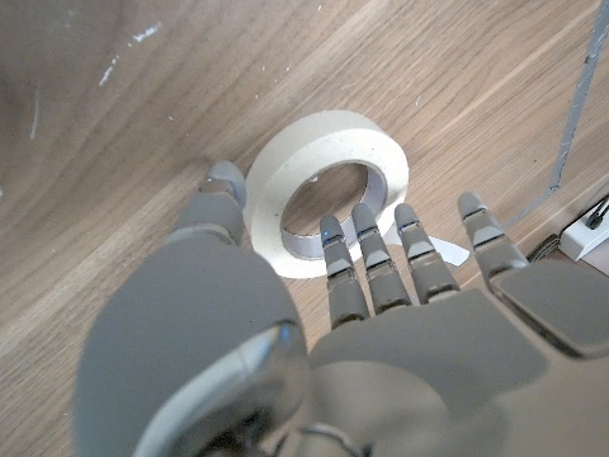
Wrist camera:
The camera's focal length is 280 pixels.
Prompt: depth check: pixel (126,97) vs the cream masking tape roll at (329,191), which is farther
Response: The cream masking tape roll at (329,191)

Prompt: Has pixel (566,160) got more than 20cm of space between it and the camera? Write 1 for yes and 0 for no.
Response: 1

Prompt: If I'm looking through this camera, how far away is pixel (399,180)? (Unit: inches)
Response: 7.7in

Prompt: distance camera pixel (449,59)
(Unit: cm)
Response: 17.9cm

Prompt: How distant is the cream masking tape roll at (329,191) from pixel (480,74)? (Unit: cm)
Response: 13.5cm

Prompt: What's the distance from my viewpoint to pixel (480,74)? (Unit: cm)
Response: 19.5cm

